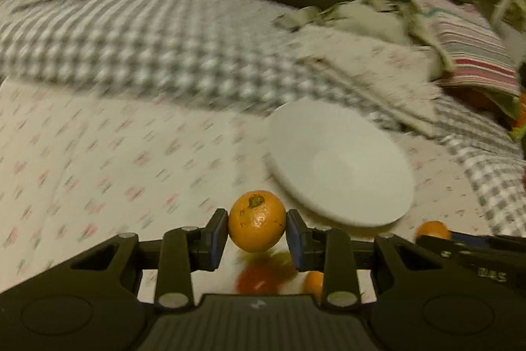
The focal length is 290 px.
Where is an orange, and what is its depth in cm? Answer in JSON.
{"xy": [257, 216], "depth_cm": 14.3}
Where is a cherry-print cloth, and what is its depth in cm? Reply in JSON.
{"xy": [56, 171], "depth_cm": 26.3}
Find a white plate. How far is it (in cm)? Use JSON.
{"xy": [343, 168], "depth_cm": 38.6}
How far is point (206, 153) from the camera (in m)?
0.341
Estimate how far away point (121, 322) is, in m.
0.048
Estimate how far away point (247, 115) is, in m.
0.409
